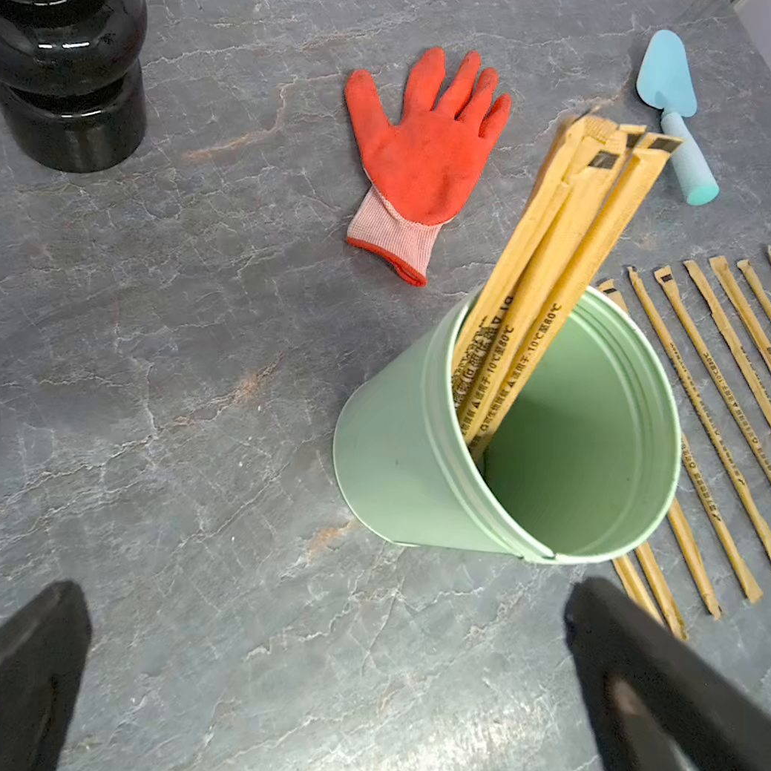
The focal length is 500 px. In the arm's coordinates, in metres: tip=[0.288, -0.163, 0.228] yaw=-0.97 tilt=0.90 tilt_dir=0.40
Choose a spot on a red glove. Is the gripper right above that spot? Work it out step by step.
Red glove: at (423, 157)
Where the gripper would land: (225, 573)
Error right in the image: about 0.136 m
Error up in the image: about 0.287 m
Image right, in the arm's axes = (cos(yaw), sin(yaw)) = (cos(-0.97), sin(-0.97)) = (0.565, -0.825)
Image up, in the arm's axes = (-sin(yaw), cos(yaw)) = (0.825, 0.565)
Move = error right * image right + error up * image up = 0.136 * (0.565, -0.825) + 0.287 * (0.825, 0.565) = (0.314, 0.050) m
Target = tip + move = (0.288, -0.163) + (0.314, 0.050) = (0.602, -0.113) m
Distance to move = sqrt(0.314^2 + 0.050^2) = 0.318 m
Lined up (within 0.02 m)? 0.318 >= 0.02, so no
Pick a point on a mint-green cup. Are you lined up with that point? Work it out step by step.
Mint-green cup: at (601, 411)
Where the gripper would land: (225, 573)
Error right in the image: about 0.161 m
Error up in the image: about 0.068 m
Image right, in the arm's axes = (cos(yaw), sin(yaw)) = (cos(-0.97), sin(-0.97)) = (0.565, -0.825)
Image up, in the arm's axes = (-sin(yaw), cos(yaw)) = (0.825, 0.565)
Move = error right * image right + error up * image up = 0.161 * (0.565, -0.825) + 0.068 * (0.825, 0.565) = (0.147, -0.094) m
Target = tip + move = (0.288, -0.163) + (0.147, -0.094) = (0.435, -0.257) m
Distance to move = sqrt(0.147^2 + (-0.094)^2) = 0.174 m
Lined up (within 0.02 m)? 0.174 >= 0.02, so no
